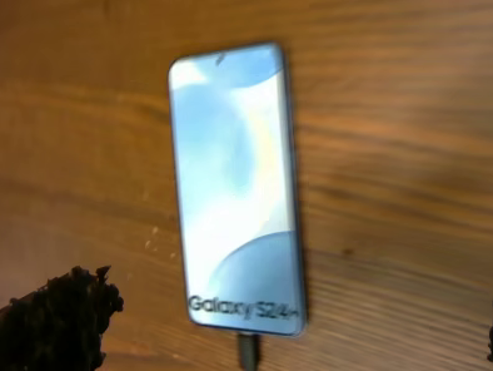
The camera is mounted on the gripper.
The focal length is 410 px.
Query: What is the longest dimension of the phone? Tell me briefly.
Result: Lengthwise, the phone comes in at around 15.5 centimetres.
